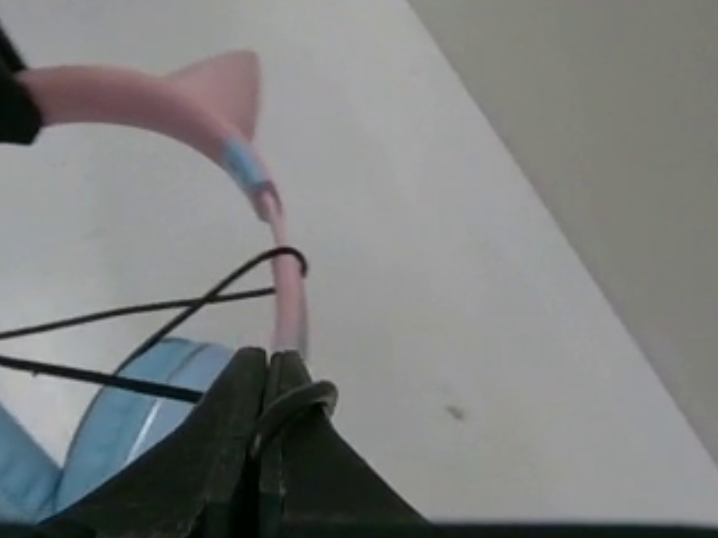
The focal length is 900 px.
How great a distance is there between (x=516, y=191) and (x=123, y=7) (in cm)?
34.5

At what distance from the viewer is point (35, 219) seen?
0.596m

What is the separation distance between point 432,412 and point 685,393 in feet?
0.563

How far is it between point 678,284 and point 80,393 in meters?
0.382

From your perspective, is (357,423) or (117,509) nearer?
(117,509)

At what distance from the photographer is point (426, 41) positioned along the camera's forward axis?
2.448 ft

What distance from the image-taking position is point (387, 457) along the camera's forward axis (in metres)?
0.558

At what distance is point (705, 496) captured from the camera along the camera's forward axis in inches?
23.07

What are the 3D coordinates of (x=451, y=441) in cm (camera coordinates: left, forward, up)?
(-5.8, 57.2, -10.9)

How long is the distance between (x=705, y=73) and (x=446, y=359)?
0.236 meters

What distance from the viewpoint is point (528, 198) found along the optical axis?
682mm

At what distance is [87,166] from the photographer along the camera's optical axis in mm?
624

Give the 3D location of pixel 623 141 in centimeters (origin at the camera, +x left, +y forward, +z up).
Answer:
(-17.0, 58.4, 8.2)

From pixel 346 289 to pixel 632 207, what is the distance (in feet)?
0.644

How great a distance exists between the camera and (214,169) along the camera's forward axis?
643 mm

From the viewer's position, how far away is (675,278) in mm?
579

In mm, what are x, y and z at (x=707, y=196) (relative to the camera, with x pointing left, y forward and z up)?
(-203, 533, 43)

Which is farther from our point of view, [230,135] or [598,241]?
[598,241]

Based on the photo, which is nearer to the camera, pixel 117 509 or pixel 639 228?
pixel 117 509

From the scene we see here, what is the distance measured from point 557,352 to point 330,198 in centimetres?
19.2

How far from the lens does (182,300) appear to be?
1.917 feet

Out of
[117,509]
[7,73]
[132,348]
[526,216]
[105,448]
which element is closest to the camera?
[117,509]

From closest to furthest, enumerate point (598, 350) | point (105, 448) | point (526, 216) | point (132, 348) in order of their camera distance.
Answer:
point (105, 448)
point (132, 348)
point (598, 350)
point (526, 216)
